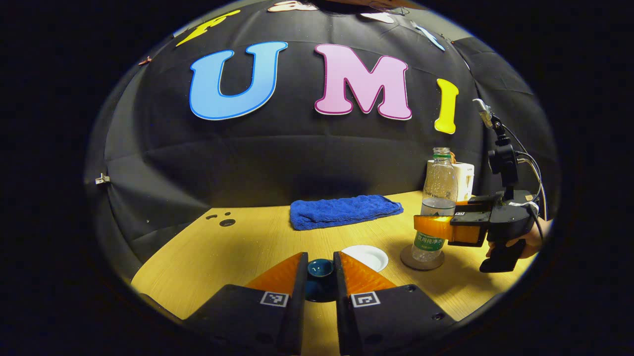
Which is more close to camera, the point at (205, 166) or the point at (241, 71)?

the point at (241, 71)

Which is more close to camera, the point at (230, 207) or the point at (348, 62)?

the point at (348, 62)

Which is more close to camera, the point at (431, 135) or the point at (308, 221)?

the point at (308, 221)

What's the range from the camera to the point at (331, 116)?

approximately 0.415 meters

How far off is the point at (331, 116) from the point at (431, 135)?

approximately 0.409 meters

